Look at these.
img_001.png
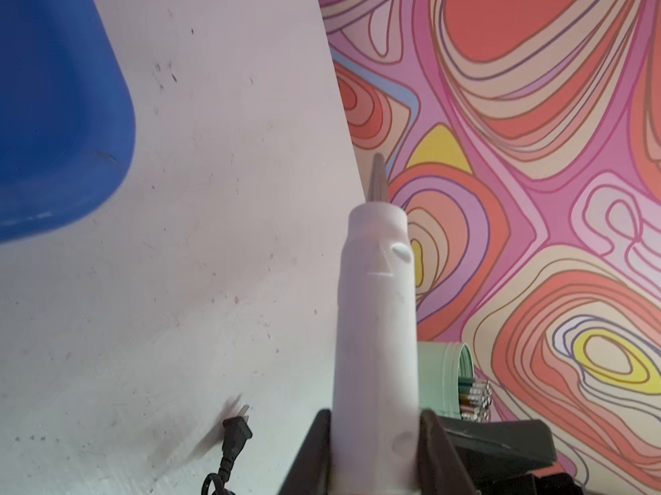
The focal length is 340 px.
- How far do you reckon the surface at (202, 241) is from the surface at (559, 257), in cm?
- 52.0 cm
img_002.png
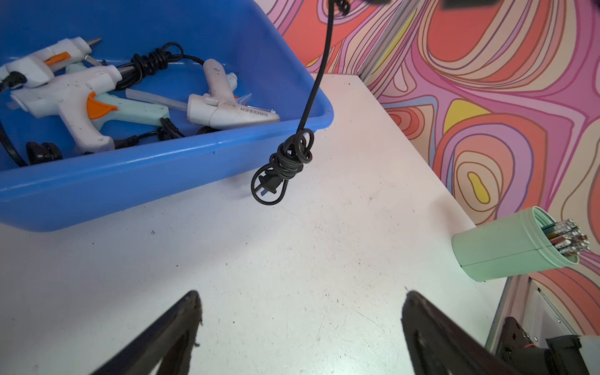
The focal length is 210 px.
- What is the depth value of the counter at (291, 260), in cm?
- 31.1 cm
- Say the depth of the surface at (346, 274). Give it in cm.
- 33.8 cm
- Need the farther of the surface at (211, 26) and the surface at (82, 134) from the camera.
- the surface at (211, 26)
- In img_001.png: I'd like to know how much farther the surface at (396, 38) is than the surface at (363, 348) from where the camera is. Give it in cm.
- 45.4 cm
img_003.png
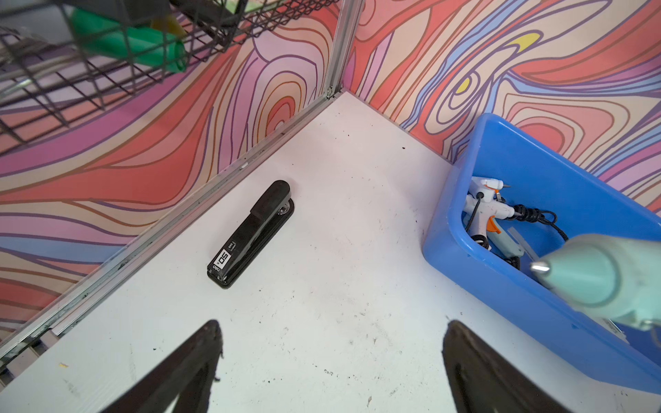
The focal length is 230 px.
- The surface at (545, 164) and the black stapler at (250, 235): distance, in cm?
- 54.6 cm
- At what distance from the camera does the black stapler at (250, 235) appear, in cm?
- 29.8 cm
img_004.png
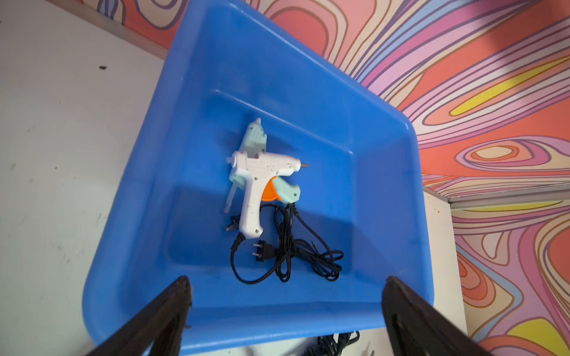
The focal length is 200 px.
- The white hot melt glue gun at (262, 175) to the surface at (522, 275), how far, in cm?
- 76.5 cm
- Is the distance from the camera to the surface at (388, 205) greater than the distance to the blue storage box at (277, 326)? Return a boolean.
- true
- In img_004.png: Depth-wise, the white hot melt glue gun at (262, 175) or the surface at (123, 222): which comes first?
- the surface at (123, 222)
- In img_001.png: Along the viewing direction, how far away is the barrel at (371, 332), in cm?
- 8.6 cm
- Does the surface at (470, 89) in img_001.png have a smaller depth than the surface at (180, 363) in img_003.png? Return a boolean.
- false
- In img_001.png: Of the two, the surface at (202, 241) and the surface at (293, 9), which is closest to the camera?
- the surface at (202, 241)
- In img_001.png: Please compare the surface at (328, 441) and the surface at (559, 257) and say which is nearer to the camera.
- the surface at (328, 441)
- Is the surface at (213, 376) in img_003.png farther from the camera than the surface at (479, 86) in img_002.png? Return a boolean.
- false
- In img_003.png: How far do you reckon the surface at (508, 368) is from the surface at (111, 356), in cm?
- 35.7 cm
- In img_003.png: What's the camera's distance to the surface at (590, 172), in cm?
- 42.9 cm
